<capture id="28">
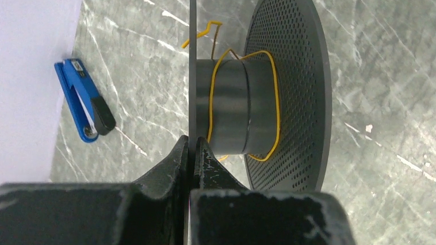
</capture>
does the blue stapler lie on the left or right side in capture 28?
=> left
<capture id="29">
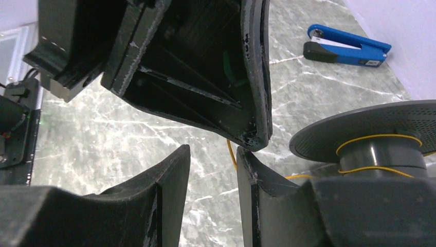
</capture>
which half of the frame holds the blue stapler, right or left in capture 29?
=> right
